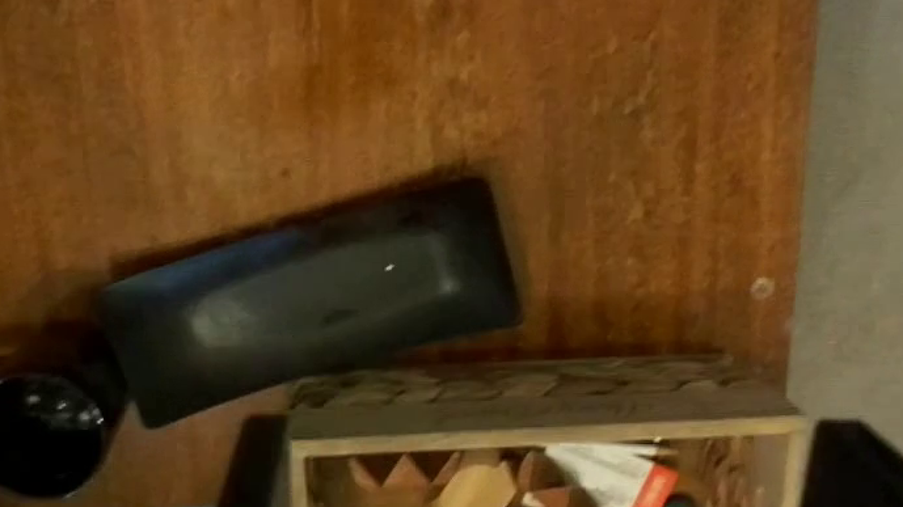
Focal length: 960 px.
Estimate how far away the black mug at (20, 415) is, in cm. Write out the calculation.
Real size ≈ 7.2 cm
Edge pixels: (20, 372), (20, 494)
Size in the image = 494 − 372 = 122 px
Depth = focal length × real size / size in the image = 960 × 7.2 / 122 = 56.7 cm
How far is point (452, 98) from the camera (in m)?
0.594
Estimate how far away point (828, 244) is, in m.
1.411
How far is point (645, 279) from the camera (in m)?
0.637
